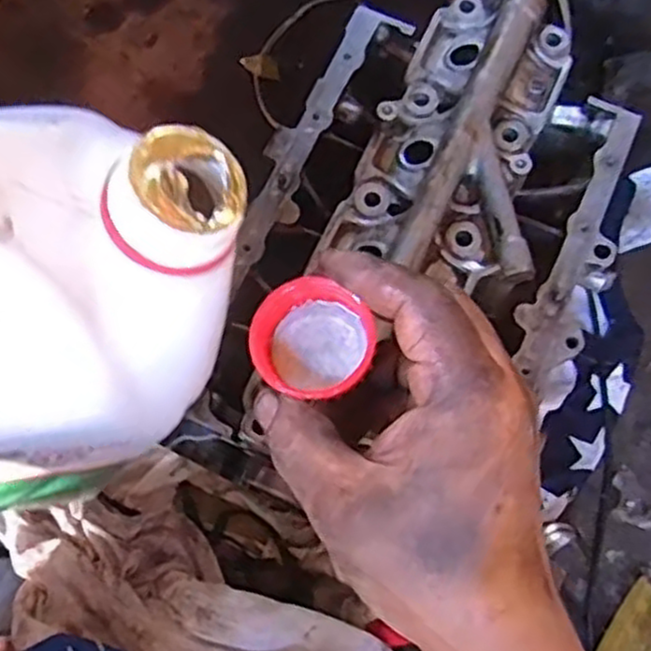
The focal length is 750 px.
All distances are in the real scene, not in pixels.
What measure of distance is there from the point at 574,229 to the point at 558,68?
0.115m

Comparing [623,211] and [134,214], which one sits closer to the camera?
[134,214]

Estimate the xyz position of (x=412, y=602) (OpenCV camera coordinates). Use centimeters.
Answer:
(2.6, 8.4, 22.5)

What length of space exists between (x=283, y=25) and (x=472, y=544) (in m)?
0.768

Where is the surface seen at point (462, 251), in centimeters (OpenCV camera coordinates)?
(8.9, -4.8, 49.0)

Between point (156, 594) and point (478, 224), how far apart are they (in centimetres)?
41.2

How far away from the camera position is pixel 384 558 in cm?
22.5

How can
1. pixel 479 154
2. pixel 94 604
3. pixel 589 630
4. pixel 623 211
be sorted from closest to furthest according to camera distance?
pixel 479 154
pixel 94 604
pixel 589 630
pixel 623 211

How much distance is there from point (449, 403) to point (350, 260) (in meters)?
0.064

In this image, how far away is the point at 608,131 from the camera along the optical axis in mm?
580

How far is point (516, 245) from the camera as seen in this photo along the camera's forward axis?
1.561 feet

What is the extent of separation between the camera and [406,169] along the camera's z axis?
1.653 ft

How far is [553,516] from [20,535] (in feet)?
1.638

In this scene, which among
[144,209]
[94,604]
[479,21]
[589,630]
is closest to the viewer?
[144,209]

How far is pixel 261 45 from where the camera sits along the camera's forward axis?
863mm

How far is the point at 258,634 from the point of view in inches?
24.44

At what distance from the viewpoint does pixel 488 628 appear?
0.220 metres

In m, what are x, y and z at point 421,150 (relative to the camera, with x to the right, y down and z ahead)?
(0.065, -0.119, 0.510)

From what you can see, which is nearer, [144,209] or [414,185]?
[144,209]

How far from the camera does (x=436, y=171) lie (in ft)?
1.585

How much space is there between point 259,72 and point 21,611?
60.3cm

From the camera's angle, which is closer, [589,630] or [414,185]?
[414,185]

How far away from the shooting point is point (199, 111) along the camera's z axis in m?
0.851
